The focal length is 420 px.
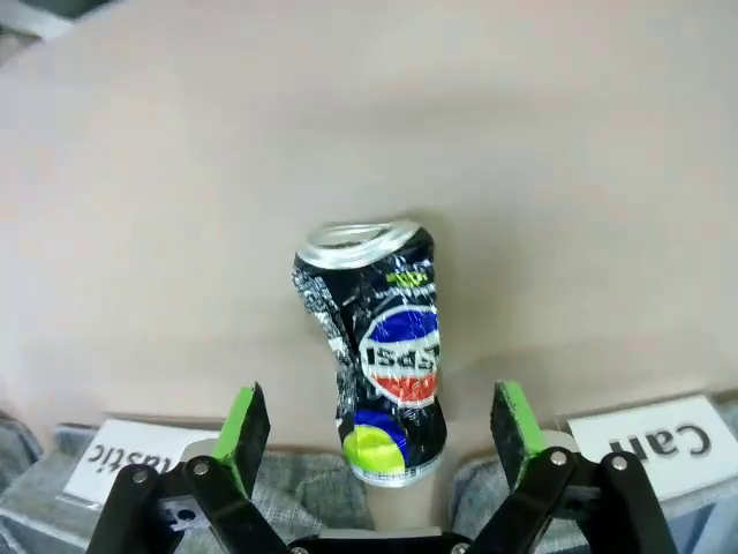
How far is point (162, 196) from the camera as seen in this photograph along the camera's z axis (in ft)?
0.753

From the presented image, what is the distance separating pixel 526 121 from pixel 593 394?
0.165 m

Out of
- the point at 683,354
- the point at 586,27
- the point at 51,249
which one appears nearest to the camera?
the point at 586,27

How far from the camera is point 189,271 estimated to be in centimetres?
23.9

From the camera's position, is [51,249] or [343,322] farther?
[51,249]

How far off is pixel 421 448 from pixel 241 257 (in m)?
0.143

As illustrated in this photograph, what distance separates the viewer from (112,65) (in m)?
0.212

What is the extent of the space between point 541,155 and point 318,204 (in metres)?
0.121

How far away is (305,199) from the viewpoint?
8.67 inches

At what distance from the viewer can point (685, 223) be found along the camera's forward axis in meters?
0.195

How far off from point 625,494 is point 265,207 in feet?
0.690

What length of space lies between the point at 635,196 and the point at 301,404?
0.234 metres

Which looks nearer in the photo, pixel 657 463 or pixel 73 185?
pixel 657 463

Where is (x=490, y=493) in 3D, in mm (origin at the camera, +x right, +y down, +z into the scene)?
(70, 120, 215)

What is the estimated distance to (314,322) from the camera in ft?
0.776

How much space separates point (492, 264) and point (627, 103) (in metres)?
0.122

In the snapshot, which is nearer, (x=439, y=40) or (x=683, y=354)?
(x=439, y=40)

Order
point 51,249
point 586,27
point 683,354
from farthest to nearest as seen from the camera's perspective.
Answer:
point 51,249 > point 683,354 > point 586,27

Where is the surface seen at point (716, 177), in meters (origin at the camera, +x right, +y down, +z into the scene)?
(0.211, -0.066, 0.185)

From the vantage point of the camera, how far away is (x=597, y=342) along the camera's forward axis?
0.219 meters

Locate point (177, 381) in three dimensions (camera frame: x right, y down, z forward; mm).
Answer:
(-132, 65, 260)

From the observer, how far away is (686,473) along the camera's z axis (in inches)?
6.62

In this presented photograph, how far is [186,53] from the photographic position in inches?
8.12
